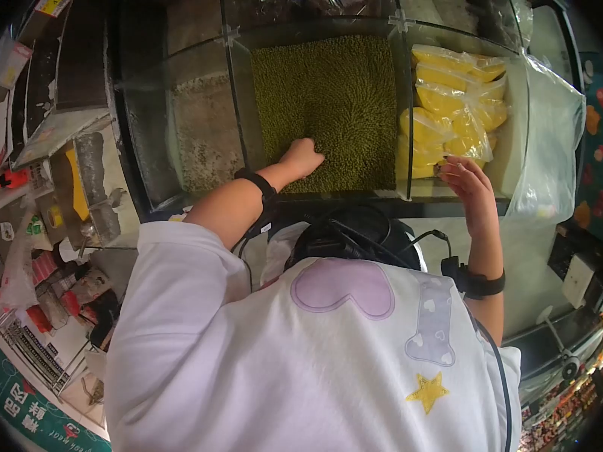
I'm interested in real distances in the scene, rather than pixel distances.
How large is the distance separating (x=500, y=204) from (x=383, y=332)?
17.61 inches

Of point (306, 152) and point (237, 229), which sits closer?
point (237, 229)

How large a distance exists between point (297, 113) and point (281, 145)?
77 mm

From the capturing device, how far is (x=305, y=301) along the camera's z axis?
15.7cm

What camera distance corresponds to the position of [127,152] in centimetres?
39.0

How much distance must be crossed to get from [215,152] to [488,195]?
61.2 cm

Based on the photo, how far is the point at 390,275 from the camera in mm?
184

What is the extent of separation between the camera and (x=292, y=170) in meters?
0.393

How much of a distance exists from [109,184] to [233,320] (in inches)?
29.27

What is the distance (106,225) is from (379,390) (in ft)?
2.841

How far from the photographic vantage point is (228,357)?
0.128 m

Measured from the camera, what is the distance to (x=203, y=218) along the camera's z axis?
263mm

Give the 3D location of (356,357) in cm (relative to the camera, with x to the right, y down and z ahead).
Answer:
(3.6, 8.5, 12.9)

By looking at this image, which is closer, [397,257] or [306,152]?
[397,257]

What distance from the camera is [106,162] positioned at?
1.821 feet

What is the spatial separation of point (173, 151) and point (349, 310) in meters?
0.629

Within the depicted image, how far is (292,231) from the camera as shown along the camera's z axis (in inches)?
18.57

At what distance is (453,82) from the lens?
31.8 cm

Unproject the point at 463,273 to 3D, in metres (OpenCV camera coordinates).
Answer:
(0.239, 0.069, 0.276)

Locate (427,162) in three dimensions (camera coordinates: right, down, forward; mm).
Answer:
(276, -138, 443)
